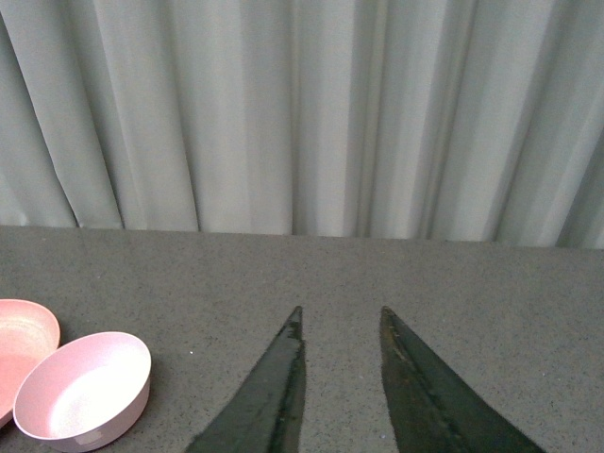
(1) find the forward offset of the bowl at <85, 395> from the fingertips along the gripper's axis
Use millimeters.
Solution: 178 millimeters forward.
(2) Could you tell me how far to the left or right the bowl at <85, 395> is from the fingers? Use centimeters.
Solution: 23.9 centimeters left.
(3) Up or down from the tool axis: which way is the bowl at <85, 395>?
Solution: Down.
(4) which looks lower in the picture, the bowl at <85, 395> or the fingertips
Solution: The bowl at <85, 395>.
